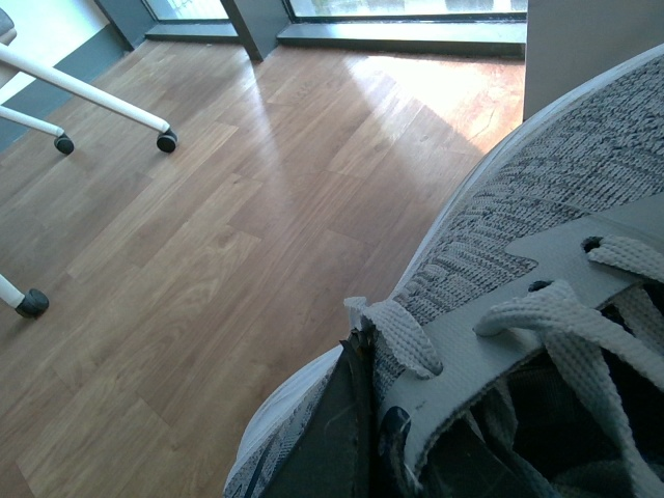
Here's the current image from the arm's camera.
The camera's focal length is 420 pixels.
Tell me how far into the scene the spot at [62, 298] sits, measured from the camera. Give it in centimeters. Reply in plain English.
88.6 cm or so.

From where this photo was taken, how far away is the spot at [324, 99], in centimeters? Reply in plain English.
The depth is 104.0 cm.

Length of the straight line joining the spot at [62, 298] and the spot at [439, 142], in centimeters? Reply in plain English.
Around 84.8 cm, point to point.

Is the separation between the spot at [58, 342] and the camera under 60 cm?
No.

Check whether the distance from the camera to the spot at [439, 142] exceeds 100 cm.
No.

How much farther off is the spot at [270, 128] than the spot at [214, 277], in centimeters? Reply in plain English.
Roughly 27.1 cm farther from the camera.

